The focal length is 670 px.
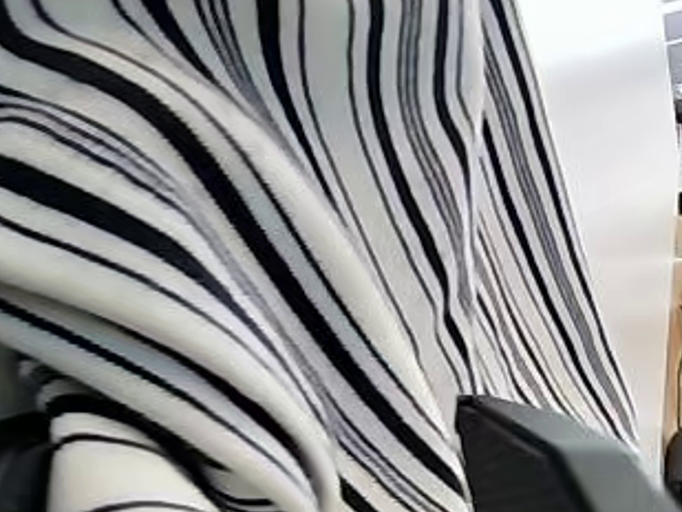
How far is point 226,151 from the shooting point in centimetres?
9.4

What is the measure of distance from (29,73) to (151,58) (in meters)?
0.016

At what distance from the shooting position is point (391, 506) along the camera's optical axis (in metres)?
0.119

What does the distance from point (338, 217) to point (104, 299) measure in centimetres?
5.7

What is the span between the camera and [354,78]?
0.391 feet

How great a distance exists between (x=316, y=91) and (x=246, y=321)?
0.156 feet

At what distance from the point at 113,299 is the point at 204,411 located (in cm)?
1.6

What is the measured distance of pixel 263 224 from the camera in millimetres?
99

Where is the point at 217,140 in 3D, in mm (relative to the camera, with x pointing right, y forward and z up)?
(-17, 93, 15)

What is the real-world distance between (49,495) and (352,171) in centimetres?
7.7

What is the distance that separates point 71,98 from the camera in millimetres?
81

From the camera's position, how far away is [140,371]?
72 millimetres

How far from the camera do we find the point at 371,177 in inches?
4.98

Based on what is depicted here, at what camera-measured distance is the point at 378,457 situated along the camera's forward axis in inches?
4.63

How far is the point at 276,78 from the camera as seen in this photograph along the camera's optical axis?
0.108m

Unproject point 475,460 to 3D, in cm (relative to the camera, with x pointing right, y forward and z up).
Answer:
(1.8, 8.7, -2.7)

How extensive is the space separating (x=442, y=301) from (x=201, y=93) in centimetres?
7.0

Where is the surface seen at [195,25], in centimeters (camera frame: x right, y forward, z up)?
(-2.0, 9.6, 3.0)
